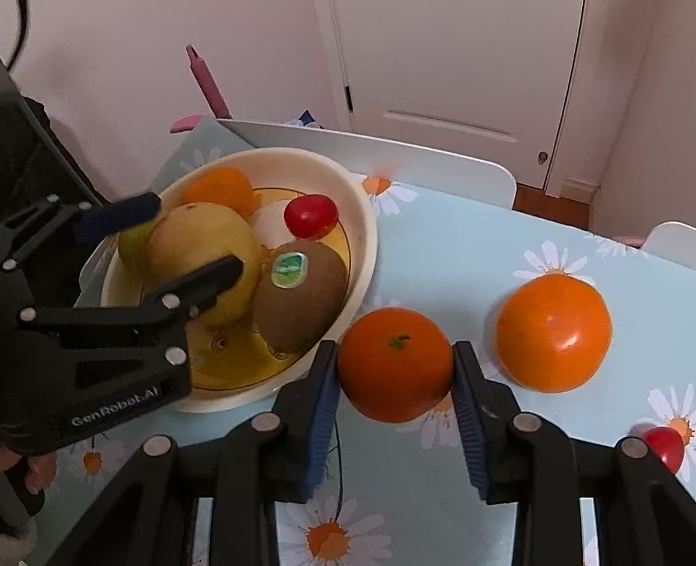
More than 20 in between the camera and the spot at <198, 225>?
No.

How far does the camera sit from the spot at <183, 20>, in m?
0.600 m.

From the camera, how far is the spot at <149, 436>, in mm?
199 mm.

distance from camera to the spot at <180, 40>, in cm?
62.7 cm.

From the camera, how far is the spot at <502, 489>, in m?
0.061 m.

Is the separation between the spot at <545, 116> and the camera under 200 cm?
Yes.

